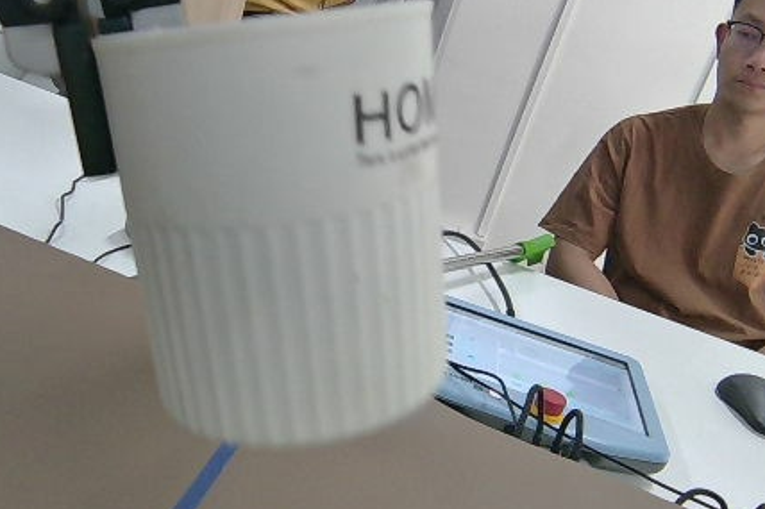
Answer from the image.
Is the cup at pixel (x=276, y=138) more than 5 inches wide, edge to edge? No.
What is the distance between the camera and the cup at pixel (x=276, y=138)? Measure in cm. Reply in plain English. The z-distance from the camera to the cup at pixel (x=276, y=138) is 20 centimetres.
